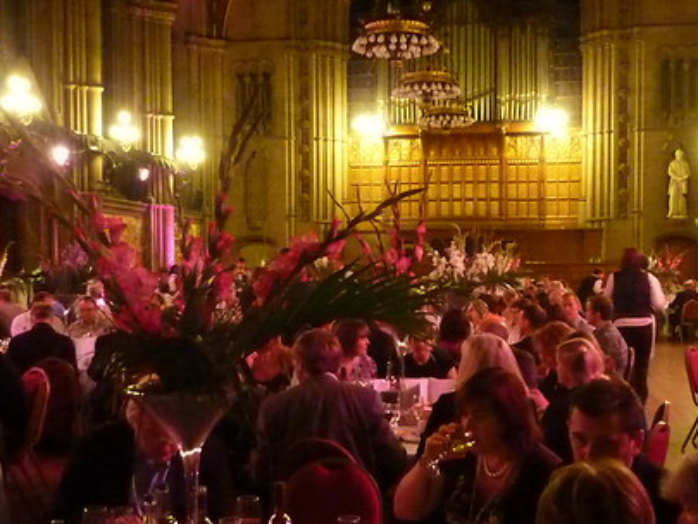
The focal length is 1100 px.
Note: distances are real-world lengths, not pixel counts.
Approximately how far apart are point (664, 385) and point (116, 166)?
10.7m

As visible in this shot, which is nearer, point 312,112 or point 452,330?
point 452,330

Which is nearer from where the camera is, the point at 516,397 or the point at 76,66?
the point at 516,397

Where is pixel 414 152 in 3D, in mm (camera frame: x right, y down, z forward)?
(1468, -2437, 24675)

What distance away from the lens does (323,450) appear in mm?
4064

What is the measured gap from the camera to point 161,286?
3.40m

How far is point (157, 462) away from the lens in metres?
3.56

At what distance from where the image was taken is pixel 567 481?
6.67 ft

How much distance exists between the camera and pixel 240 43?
24.5 metres

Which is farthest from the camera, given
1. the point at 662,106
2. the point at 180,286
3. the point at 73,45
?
the point at 662,106

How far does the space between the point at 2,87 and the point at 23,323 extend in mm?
6794

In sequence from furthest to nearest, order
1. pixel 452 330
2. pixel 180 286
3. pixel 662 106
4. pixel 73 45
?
pixel 662 106
pixel 73 45
pixel 452 330
pixel 180 286

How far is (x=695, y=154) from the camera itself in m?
23.1

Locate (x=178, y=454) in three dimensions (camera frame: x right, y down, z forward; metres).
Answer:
(-0.56, 0.63, 3.58)

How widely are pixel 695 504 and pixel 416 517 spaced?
1.51 m

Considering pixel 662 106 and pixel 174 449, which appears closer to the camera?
pixel 174 449

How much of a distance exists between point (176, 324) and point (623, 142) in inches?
843

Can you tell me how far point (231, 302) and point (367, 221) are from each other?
0.45 m

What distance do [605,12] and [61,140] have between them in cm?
1240

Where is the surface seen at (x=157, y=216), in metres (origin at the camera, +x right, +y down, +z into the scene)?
(-3.69, -0.87, 21.30)

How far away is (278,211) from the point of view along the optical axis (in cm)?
2427

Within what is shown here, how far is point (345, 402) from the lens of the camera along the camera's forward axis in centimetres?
482

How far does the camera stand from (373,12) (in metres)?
24.7
